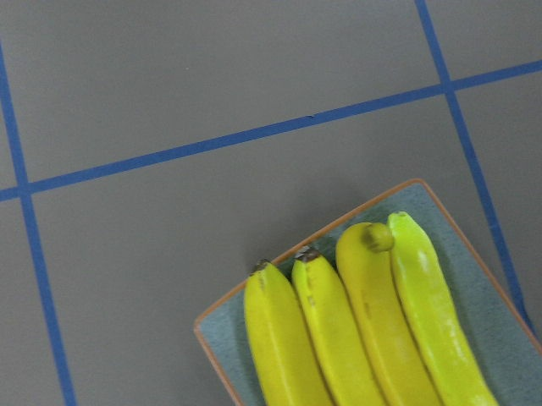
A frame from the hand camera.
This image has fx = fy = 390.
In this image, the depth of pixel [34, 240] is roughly 13.7 in.
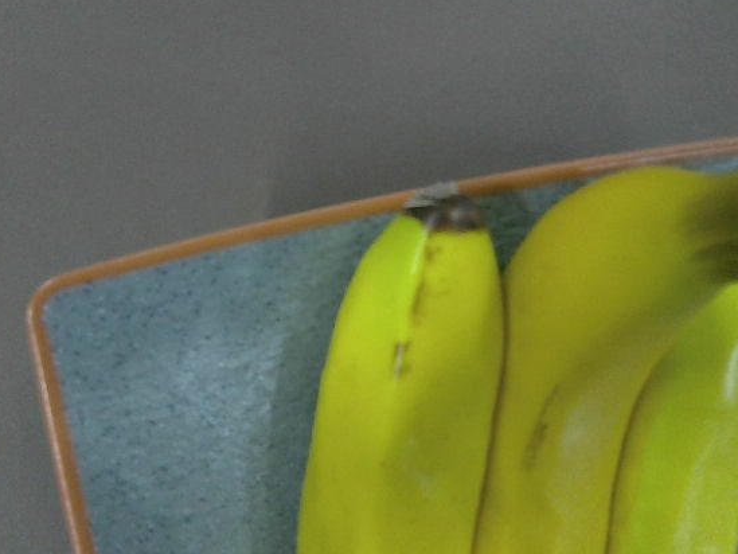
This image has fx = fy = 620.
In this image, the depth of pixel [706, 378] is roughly 5.6 in.
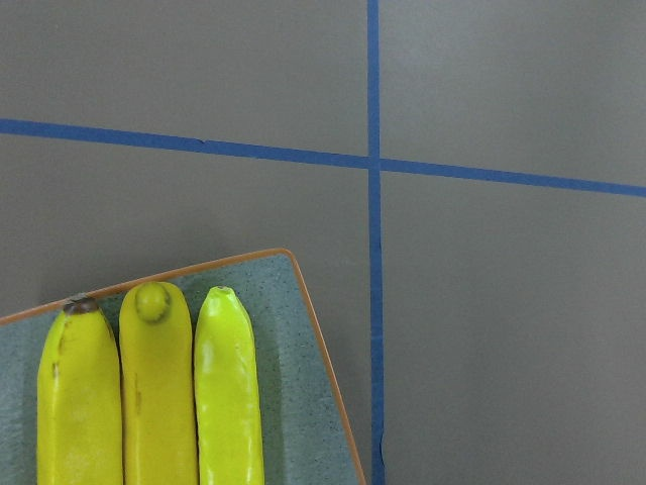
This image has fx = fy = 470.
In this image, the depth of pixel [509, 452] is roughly 14.8 in.
